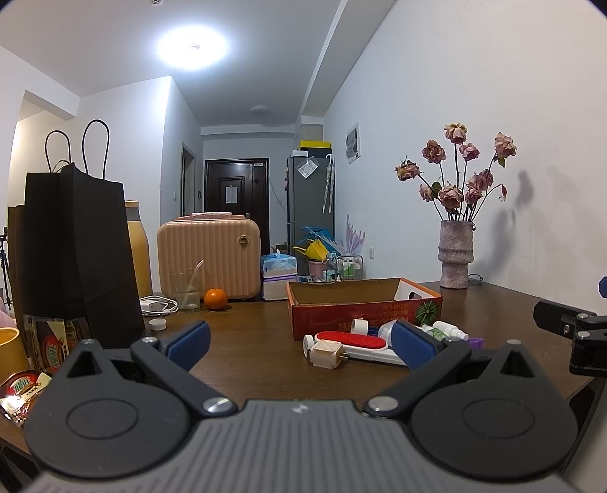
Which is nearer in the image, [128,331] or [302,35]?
[128,331]

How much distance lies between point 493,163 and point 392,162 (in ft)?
3.227

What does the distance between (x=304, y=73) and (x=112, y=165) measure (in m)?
2.392

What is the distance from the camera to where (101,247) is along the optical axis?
1.248ft

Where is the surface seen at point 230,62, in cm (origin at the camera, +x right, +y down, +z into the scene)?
(-76.1, -201.9, 245.0)

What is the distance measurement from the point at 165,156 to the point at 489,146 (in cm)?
299.5

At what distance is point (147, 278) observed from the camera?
2.563 feet

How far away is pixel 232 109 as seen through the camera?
3.772m

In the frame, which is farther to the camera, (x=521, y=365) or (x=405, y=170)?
(x=405, y=170)

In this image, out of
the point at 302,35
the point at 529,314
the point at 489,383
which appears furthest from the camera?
the point at 302,35

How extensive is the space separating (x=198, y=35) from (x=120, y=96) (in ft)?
4.406

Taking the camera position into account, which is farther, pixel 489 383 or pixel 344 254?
pixel 344 254

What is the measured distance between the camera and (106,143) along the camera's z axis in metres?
2.474

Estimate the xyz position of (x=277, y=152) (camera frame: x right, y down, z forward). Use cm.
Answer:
(-44.7, -178.0, 482.9)

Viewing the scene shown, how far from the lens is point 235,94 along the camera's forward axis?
3.299m

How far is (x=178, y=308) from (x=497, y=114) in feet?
4.182

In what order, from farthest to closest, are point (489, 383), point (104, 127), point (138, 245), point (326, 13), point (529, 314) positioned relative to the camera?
point (104, 127) > point (326, 13) > point (138, 245) > point (529, 314) > point (489, 383)

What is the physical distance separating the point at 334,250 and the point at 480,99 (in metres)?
2.143

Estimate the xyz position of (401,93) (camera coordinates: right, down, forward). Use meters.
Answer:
(0.639, -1.021, 1.539)

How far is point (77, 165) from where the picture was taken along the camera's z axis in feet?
7.954

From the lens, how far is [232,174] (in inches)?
188.21

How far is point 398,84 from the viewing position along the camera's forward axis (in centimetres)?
155.9

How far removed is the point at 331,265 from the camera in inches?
104.21
